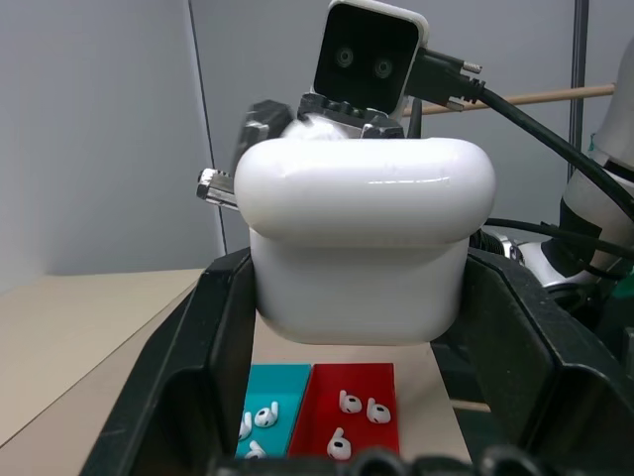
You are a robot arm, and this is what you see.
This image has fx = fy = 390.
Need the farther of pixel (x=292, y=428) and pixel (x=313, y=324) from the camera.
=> Pixel (x=292, y=428).
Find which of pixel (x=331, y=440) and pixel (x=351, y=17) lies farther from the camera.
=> Pixel (x=331, y=440).
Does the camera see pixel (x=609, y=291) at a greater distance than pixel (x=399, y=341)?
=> Yes.
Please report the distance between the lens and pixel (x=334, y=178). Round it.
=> 7 centimeters.
